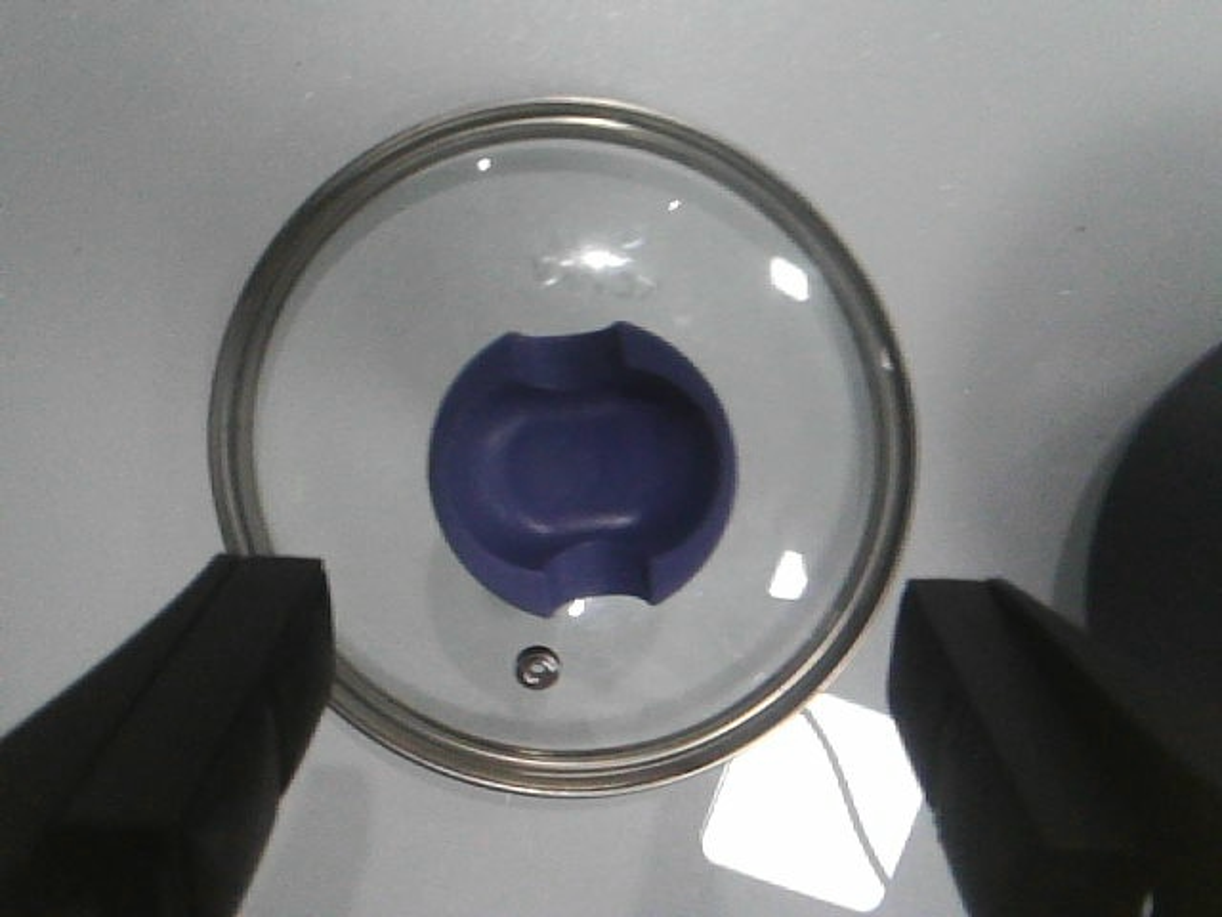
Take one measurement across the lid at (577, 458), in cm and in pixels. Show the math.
Physical span ≈ 17.7 cm
Edge pixels: (371, 149), (760, 732)
Apparent span = √((760 - 371)² + (732 - 149)²) = 701 px
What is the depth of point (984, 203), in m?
0.246
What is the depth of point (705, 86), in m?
0.241
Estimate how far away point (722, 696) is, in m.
0.243
